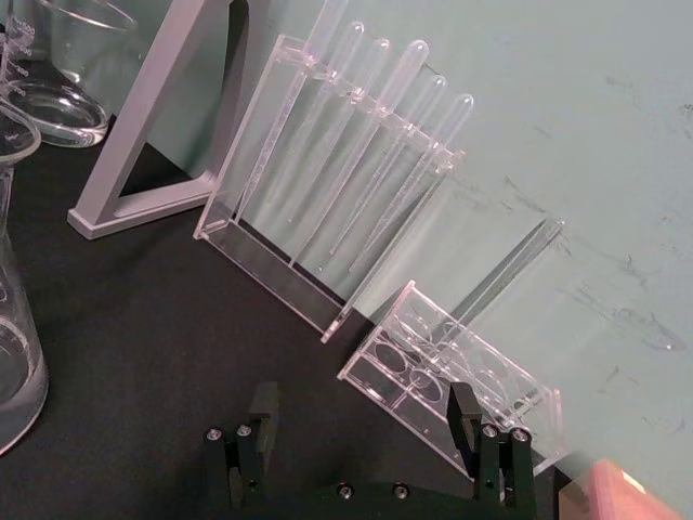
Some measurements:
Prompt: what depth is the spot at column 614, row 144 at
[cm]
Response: Around 29.7 cm.

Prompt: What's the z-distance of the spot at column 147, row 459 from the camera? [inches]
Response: Around 8.8 in.

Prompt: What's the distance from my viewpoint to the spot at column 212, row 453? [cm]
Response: Around 13.0 cm.

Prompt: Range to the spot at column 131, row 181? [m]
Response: Around 0.398 m.

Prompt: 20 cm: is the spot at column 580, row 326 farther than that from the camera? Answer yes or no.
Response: Yes.

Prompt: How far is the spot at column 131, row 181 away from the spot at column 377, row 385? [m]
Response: Around 0.292 m.

